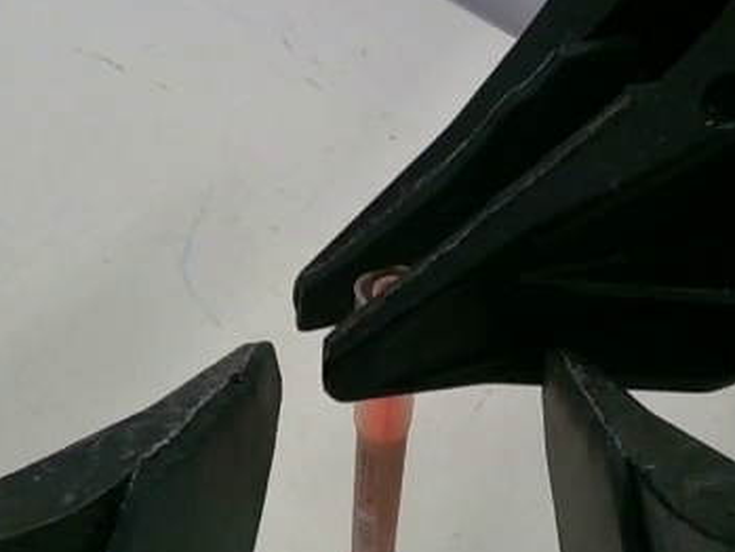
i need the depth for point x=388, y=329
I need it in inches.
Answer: 5.4in
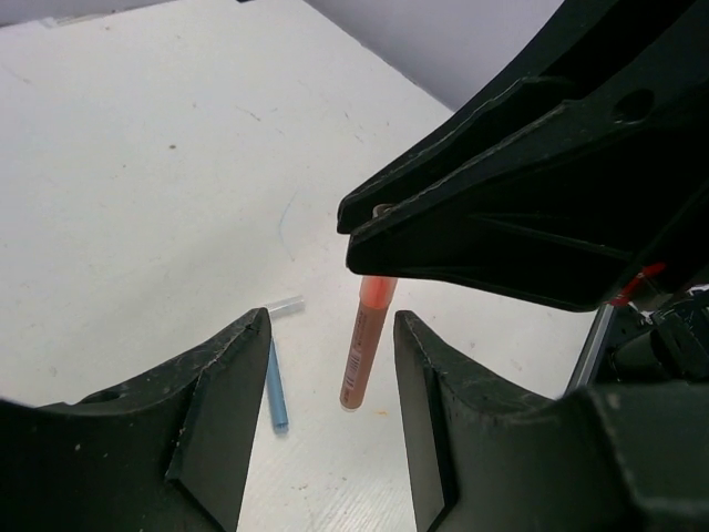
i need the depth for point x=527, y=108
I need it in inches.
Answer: 4.7in
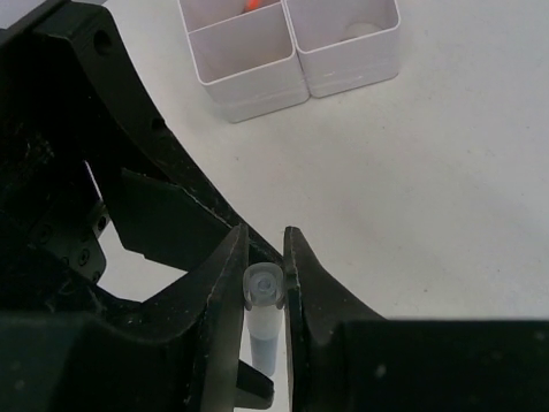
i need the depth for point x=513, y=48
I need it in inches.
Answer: 16.6in
